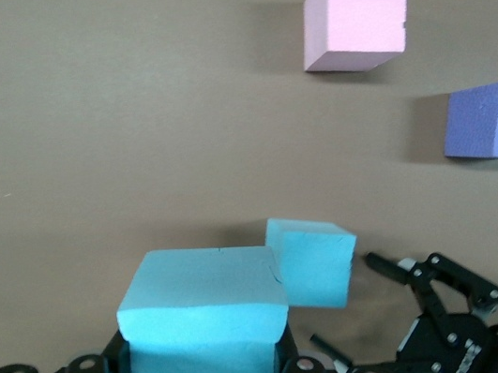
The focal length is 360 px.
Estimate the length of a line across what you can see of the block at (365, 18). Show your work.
True size ~ 8.1 cm
Edge pixels: (304, 18), (405, 18)
Size in pixels = 405 - 304 = 101 px
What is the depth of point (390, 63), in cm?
32.9
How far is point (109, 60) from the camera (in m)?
0.312
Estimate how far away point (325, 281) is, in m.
0.280
